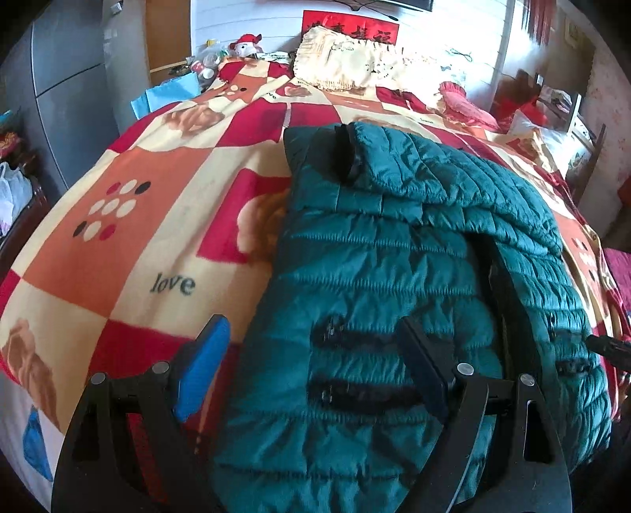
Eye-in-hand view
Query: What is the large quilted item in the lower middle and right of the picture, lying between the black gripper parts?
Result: It is a teal quilted, puffy garment with dark zippers.
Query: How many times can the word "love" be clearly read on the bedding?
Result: The word "love" can be clearly read once.
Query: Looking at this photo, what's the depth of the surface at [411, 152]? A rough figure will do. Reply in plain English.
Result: Measured from the camera, the surface at [411, 152] is 26 centimeters away.
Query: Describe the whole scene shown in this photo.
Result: A bed with a red, orange and cream patterned cover fills most of a room, and a teal quilted garment is laid out on it. Soft toys and a light-coloured ruffled pillow sit toward the far end, near a white wall with a red sign. Black gripper parts, one with a blue pad, reach in from the bottom of the view.
